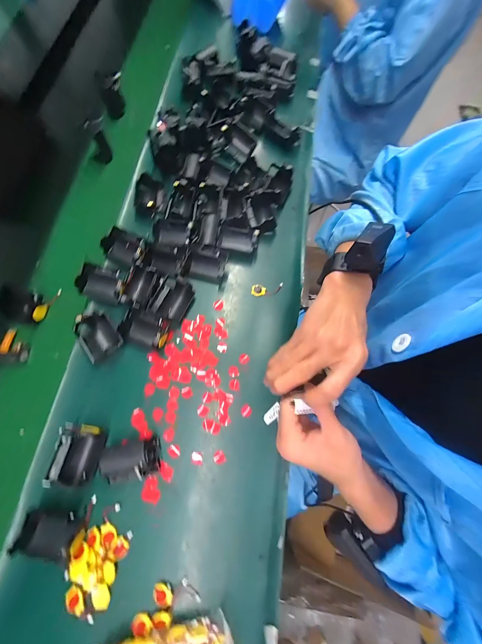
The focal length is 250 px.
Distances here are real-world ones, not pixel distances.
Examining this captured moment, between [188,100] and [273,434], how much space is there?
2.280 ft

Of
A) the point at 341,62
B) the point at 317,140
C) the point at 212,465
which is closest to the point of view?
the point at 212,465

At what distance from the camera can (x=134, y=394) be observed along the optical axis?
1.258ft

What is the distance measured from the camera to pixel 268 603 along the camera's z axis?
0.315 m

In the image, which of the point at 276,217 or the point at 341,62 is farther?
the point at 341,62

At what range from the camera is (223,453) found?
36.2 cm

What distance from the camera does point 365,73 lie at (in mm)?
555

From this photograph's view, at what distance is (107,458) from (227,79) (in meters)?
0.794

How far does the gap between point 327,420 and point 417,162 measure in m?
0.326

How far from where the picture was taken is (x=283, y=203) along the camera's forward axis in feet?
1.567

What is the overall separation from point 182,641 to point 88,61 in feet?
5.141

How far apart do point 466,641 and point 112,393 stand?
19.83 inches

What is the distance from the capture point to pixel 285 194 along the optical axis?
47.1cm

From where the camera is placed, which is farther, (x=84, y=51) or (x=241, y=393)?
(x=84, y=51)

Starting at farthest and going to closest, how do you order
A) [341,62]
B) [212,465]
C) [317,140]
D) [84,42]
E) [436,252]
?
[84,42] → [317,140] → [341,62] → [212,465] → [436,252]

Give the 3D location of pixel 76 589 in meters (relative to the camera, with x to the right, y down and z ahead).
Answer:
(-0.203, 0.330, 0.306)

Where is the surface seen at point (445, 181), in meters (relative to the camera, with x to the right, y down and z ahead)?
(0.228, -0.156, 0.276)

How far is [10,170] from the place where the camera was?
529mm

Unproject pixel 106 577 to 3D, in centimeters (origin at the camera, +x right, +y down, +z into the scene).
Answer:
(-16.9, 32.1, 31.2)

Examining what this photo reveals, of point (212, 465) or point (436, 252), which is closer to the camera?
point (436, 252)

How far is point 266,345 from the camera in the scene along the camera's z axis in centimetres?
41.2

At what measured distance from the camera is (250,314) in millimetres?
424

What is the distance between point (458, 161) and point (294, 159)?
14.78 inches
